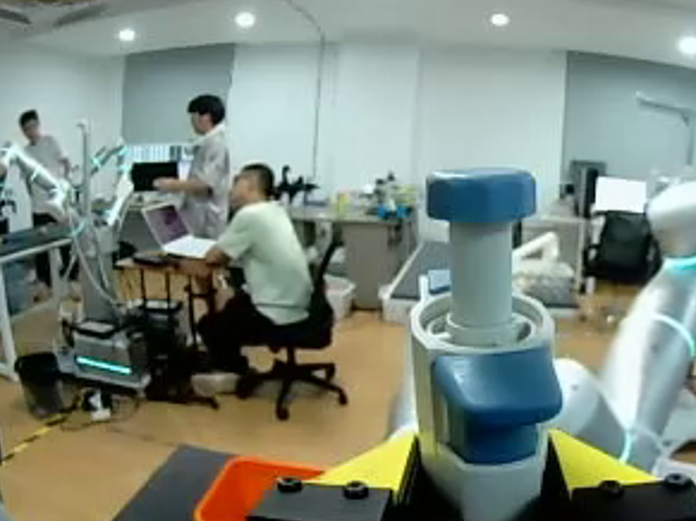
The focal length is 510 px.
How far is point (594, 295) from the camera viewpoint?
4415 millimetres

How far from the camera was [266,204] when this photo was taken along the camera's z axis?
8.009 ft

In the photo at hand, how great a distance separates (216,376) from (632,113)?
4758 millimetres

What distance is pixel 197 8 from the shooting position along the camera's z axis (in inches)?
156.31

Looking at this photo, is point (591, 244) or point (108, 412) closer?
point (108, 412)

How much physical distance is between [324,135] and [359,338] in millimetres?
2687

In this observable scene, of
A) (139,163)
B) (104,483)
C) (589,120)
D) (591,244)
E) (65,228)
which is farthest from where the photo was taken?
(139,163)

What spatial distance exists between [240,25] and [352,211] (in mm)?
2309

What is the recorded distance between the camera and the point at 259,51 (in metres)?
5.38

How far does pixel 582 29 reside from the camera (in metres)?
3.89

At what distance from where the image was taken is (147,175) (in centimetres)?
540.5

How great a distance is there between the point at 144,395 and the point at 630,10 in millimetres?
4209

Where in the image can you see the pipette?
(481,438)

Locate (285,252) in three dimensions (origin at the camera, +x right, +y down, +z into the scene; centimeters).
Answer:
(-29.6, -3.8, 240.1)

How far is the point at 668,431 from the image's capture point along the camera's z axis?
1863 millimetres

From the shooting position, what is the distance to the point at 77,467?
1.89 meters

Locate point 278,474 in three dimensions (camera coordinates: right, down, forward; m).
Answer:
(-0.107, 0.289, 0.654)
